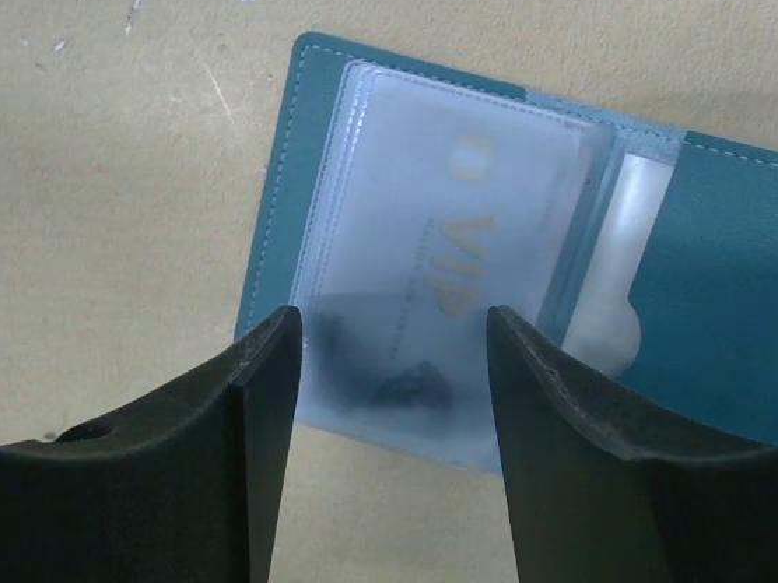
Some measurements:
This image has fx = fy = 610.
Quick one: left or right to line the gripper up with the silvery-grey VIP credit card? right
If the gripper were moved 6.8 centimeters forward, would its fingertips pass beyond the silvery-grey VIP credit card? yes
